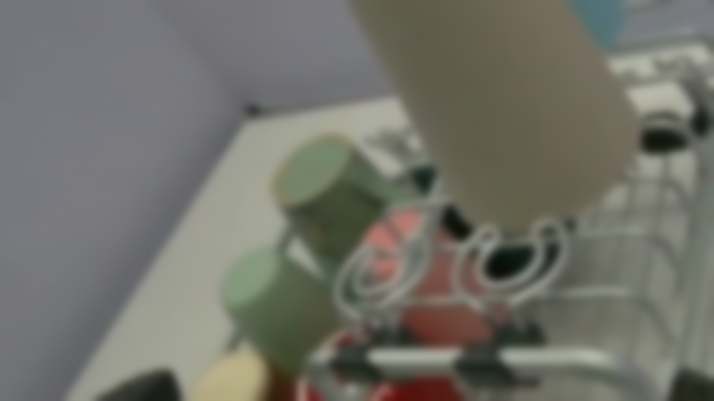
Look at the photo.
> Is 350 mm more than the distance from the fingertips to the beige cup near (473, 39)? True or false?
True.
